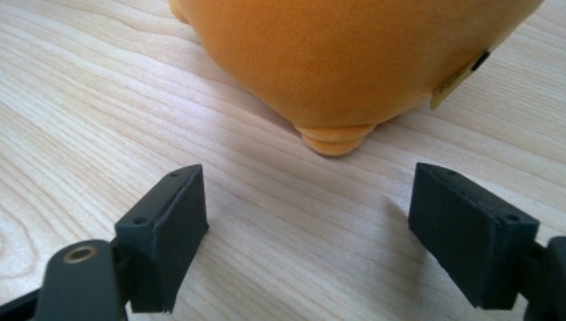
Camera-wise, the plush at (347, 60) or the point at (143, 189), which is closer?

It's the plush at (347, 60).

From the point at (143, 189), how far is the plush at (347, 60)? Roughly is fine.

9 cm

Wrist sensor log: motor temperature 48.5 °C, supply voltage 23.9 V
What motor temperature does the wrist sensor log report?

48.5 °C

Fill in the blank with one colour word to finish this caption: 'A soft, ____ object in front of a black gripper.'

Orange

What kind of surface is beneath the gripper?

It is a light-coloured surface with a wood-grain pattern.

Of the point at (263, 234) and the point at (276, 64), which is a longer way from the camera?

The more distant is the point at (263, 234).

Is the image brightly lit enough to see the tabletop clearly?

Yes, the scene is well lit and the tabletop is clearly visible.

